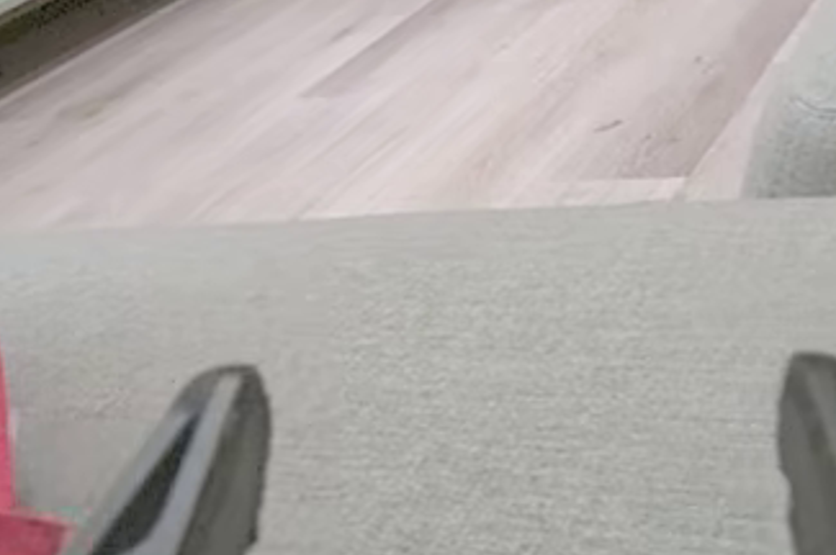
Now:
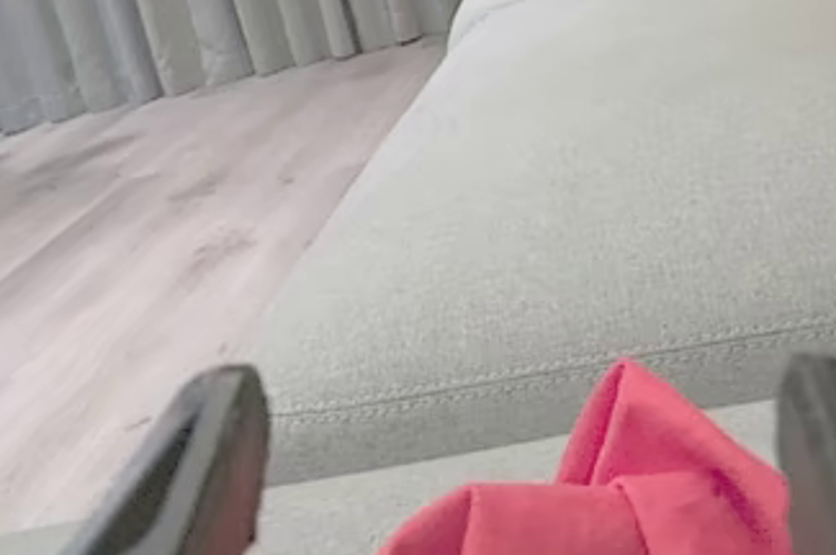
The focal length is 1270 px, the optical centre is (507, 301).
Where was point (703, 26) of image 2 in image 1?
out of view
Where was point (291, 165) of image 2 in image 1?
out of view
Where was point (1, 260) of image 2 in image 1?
out of view
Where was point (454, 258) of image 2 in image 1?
out of view
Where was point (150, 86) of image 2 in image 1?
out of view
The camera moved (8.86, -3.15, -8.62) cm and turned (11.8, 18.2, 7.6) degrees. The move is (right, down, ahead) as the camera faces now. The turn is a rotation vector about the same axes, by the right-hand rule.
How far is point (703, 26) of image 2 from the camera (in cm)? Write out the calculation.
Match in image 1: out of view, so can't triangulate
Depth by eye ≈ 108.4 cm
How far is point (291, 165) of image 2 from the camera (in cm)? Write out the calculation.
Match in image 1: out of view, so can't triangulate
Depth by eye ≈ 260.4 cm
